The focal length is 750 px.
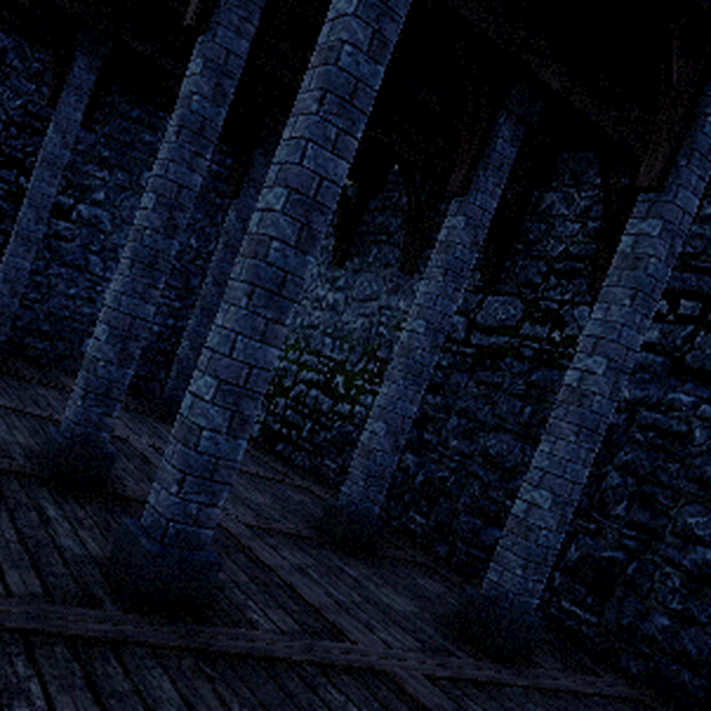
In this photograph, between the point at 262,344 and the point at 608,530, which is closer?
the point at 262,344

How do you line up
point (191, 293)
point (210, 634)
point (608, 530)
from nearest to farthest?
1. point (210, 634)
2. point (608, 530)
3. point (191, 293)

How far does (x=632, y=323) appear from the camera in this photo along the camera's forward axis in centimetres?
652

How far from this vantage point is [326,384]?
14.3m

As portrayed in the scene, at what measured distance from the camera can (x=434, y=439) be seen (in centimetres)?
1118

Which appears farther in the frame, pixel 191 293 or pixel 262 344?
pixel 191 293

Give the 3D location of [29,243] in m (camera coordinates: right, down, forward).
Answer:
(-5.14, -1.71, 11.75)

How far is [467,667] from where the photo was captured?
556cm

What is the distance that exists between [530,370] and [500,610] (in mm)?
4606

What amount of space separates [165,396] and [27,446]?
6.06m

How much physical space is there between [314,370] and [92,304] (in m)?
4.71

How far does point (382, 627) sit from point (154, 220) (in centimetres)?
397

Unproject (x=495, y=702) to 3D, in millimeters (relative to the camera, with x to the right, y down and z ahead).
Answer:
(971, 2439, 5118)

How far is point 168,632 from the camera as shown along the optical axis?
4107 mm

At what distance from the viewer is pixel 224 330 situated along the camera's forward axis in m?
4.64

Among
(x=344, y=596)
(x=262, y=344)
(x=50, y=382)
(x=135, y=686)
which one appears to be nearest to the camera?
(x=135, y=686)

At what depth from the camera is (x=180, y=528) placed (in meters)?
4.55

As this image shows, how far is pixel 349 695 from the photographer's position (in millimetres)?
4290

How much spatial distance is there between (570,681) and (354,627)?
213cm

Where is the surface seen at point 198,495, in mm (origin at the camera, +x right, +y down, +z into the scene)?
(-984, 885, 4585)

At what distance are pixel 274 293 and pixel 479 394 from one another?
21.9 ft

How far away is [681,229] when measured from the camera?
6.64 meters

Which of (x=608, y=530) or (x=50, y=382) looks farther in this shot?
(x=50, y=382)
